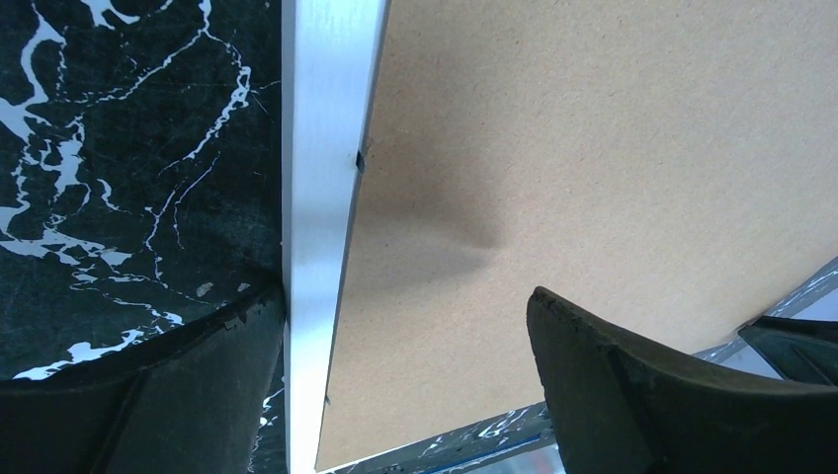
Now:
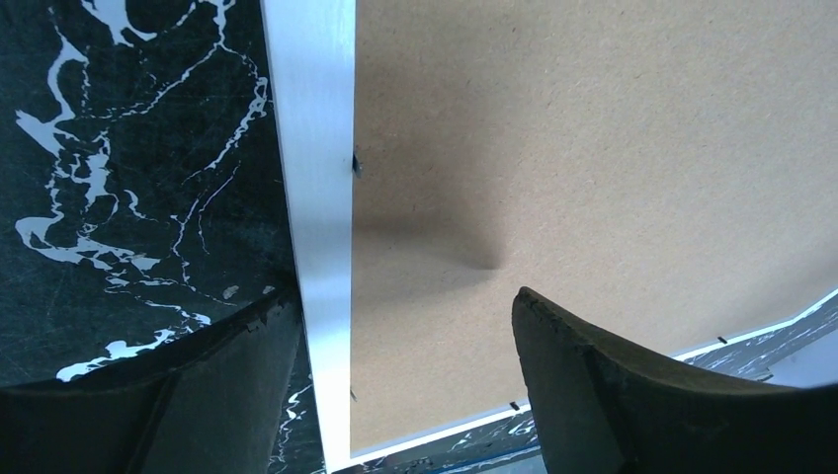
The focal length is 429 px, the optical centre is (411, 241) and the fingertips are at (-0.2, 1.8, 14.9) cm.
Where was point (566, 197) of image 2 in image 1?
[546, 204]
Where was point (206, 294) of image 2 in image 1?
[178, 292]
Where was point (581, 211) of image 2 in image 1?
[557, 219]
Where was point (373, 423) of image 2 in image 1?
[344, 438]
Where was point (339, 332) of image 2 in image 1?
[322, 333]
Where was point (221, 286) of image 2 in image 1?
[195, 283]
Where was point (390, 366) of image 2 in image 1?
[369, 374]
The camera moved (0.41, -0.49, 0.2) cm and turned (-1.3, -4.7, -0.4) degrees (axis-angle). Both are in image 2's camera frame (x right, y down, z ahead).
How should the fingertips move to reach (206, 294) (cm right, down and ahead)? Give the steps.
In image 1: (178, 292)
Lens distortion: small
With the camera's turn undone = (178, 292) rotated by (1.3, 4.7, 0.4) degrees = (222, 279)
Disparity in x = 222 - 206 = 16 px
Pixels from centre = 222 - 411 = -189 px
Depth = (focal length * move right - pixels from centre * move ahead) / disparity = (429 * 0.41 - (-189) * 0.2) / 16 = (175.89 - (-37.8)) / 16 = 213.69 / 16 = 13.4 cm
Right of the camera = (x - centre x) * depth / focal length = (206 - 411) * 13.4 / 429 = -6.4 cm
Down from the camera = (y - centre y) * depth / focal length = (294 - 241) * 13.4 / 429 = 1.7 cm
From the fingertips = (right, down, depth) - fingertips = (-6.4, 1.7, 13.4) - (-0.2, 1.8, 14.9) = (-6.2, -0.1, -1.5) cm
Between the fingers? no
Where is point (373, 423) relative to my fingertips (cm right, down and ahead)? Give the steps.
In image 1: (344, 438)
Lens distortion: small
With the camera's turn undone = (344, 438) rotated by (1.3, 4.7, 0.4) degrees = (379, 424)
Disparity in x = 379 - 373 = 6 px, too small to triangulate
Depth by eye: about 25.1 cm
Right of the camera = (x - centre x) * depth / focal length = (373 - 411) * 25.1 / 429 = -2.2 cm
Down from the camera = (y - centre y) * depth / focal length = (423 - 241) * 25.1 / 429 = 10.6 cm
From the fingertips = (right, down, depth) - fingertips = (-2.2, 10.6, 25.1) - (-0.2, 1.8, 14.9) = (-2.0, 8.8, 10.2) cm
Between the fingers? no
